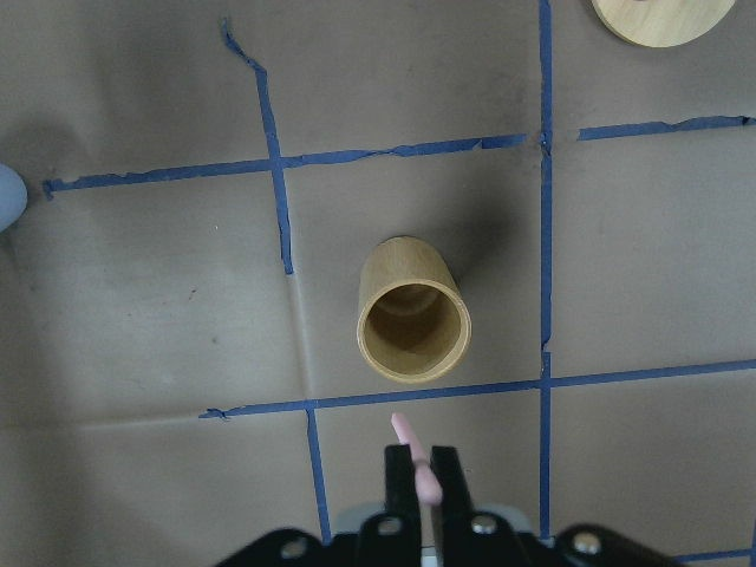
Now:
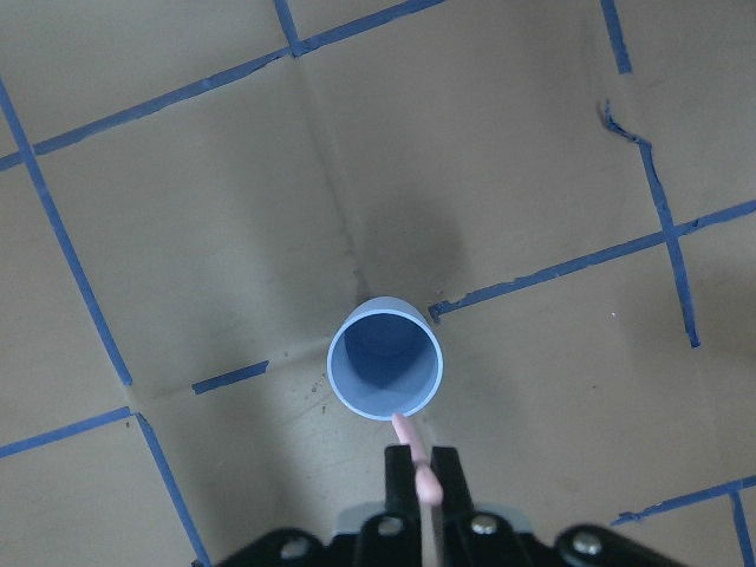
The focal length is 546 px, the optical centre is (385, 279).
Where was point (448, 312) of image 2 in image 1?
[60, 190]
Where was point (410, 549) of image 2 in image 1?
on the gripper
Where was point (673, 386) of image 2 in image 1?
[266, 305]
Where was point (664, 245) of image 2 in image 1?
[269, 173]
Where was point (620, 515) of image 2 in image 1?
[208, 410]
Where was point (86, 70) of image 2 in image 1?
out of view
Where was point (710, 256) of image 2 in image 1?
[310, 193]
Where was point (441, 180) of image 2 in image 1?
[60, 56]
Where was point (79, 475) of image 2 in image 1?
out of view
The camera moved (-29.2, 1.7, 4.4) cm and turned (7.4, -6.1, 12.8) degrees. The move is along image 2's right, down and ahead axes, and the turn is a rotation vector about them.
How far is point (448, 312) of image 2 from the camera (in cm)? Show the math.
In image 1: (60, 190)
Lens distortion: small
With the camera's turn undone = (60, 190) rotated by (-7.4, 6.1, -12.8) degrees = (132, 327)
Shift in x = 132 - 448 = -316 px
Pixels from centre = 132 - 385 = -253 px
Depth = (focal length × move right - pixels from centre × move ahead) / shift = (546 × (-29.2) - (-253) × 4.4) / (-316) = (-15943.2 - (-1113.2)) / (-316) = -14830 / (-316) = 46.9 cm
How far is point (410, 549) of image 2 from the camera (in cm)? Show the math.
In image 1: it moves with the camera, so can't triangulate
Depth ≈ 10.6 cm
